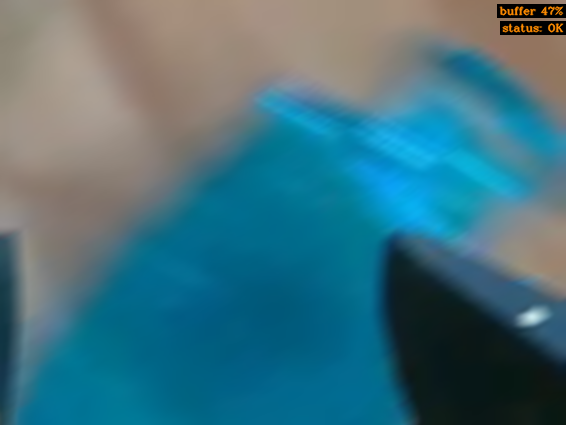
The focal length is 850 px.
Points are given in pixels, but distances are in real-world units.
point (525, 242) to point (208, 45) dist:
103mm.
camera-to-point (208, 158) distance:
235mm.
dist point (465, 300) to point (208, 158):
151mm.
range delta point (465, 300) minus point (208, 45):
-147mm.
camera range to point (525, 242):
252mm.
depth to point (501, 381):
85mm.
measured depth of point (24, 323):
224mm.
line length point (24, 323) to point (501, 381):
165mm.
